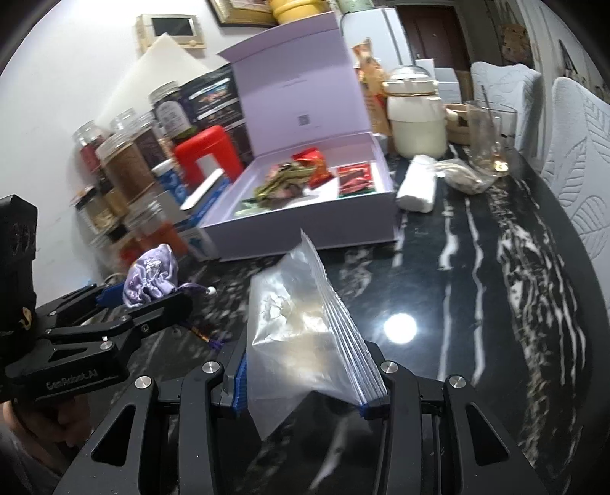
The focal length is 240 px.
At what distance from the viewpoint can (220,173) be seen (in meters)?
0.329

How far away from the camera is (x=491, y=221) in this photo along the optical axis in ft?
0.662

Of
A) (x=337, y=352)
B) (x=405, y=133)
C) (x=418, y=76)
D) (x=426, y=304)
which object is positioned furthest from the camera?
(x=405, y=133)

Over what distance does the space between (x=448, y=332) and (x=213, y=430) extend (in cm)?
16.8

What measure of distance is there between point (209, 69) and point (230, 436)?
86.5cm

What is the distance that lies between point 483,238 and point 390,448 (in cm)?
23.6

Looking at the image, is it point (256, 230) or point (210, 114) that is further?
point (210, 114)

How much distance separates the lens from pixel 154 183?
28.7 cm

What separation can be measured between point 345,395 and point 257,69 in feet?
1.637

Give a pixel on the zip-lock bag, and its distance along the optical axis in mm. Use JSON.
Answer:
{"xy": [301, 324], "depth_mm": 93}

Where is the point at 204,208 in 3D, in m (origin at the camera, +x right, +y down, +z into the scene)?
(-0.128, -0.069, 0.293)

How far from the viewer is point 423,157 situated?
302 mm

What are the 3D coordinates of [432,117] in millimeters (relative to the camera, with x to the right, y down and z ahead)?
(201, -216, 265)

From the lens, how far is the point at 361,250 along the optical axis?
239 millimetres

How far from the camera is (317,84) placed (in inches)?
12.88

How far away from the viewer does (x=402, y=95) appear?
26.6 centimetres

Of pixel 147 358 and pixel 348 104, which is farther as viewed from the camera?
pixel 348 104

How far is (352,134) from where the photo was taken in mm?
355
